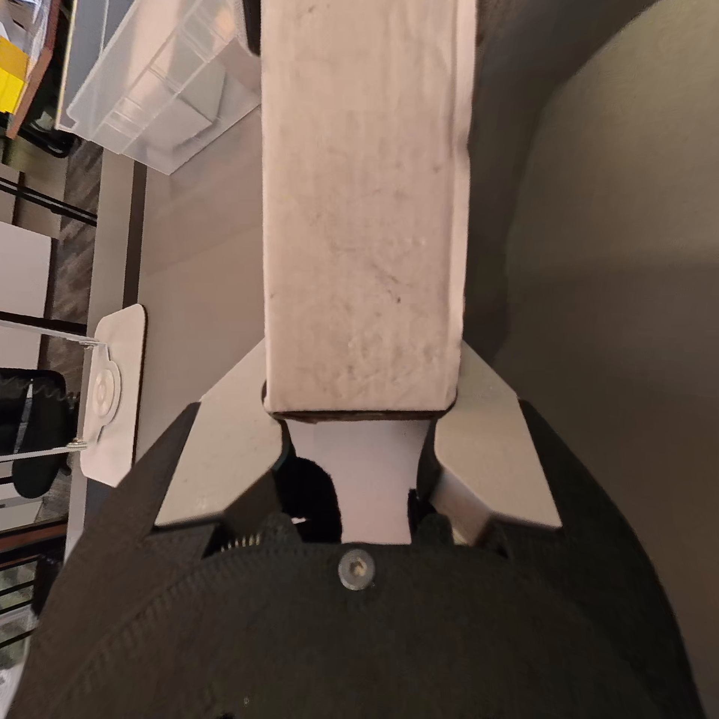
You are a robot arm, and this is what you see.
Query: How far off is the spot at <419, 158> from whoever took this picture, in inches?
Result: Around 3.0 inches
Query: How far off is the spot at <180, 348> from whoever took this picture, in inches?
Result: Around 12.8 inches
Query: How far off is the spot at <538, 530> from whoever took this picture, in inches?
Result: Around 2.3 inches
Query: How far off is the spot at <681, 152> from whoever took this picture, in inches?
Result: Around 4.8 inches
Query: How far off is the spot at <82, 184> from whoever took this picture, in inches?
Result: Around 134.6 inches
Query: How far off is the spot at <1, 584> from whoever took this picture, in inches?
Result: Around 115.4 inches
